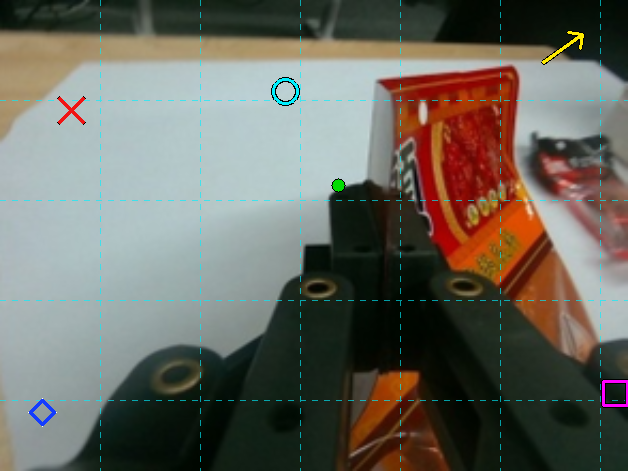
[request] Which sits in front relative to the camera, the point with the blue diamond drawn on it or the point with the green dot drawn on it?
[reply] the point with the blue diamond drawn on it
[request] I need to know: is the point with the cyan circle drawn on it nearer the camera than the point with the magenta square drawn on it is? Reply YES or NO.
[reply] NO
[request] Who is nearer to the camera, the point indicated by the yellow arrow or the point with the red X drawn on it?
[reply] the point with the red X drawn on it
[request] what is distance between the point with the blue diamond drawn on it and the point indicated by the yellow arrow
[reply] 147cm
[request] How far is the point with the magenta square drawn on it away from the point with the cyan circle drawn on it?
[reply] 36cm
